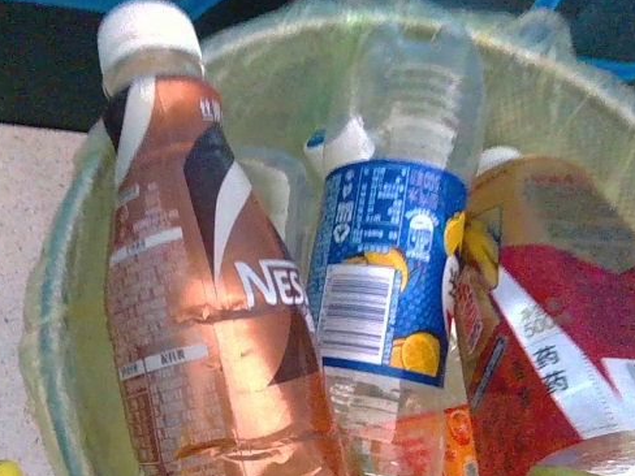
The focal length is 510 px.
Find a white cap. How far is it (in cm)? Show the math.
Pixel: (141, 24)
Edges: (98, 39), (191, 25)
Span in the image = √((191 - 98)² + (39 - 25)²) = 94 px
Actual span ≈ 2.9 cm
Distance from the camera = focal length × actual span / span in the image = 510 × 2.9 / 94 = 15.7 cm
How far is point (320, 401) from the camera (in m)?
0.129
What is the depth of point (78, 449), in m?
0.134
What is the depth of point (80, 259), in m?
0.159
